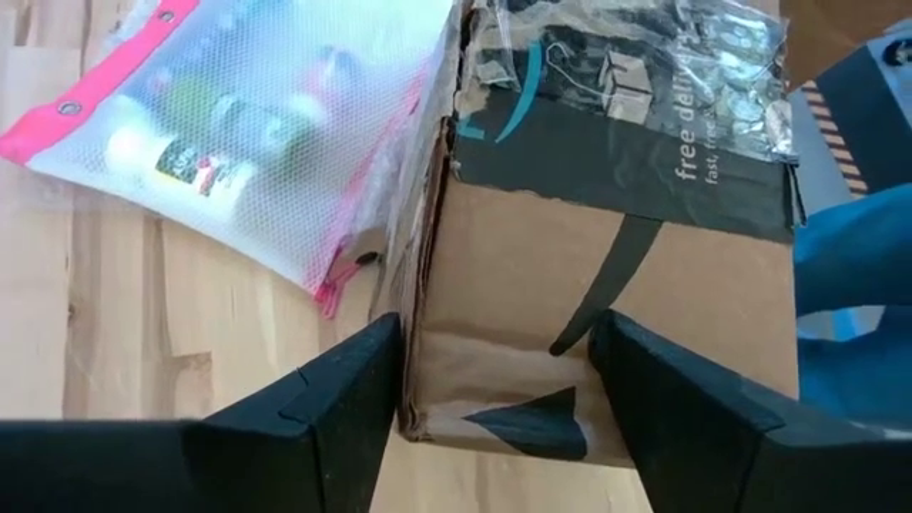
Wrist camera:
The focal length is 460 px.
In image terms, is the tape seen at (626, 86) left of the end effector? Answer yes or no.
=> no
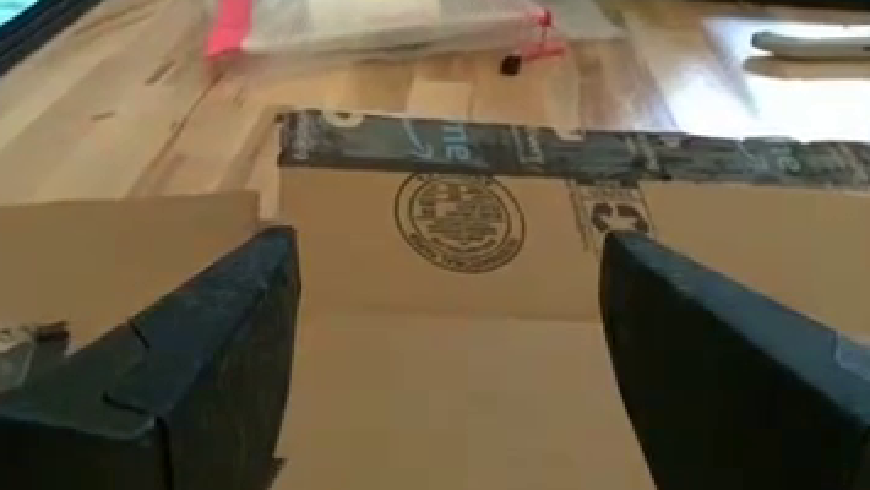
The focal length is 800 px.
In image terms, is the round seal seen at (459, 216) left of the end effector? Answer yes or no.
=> no
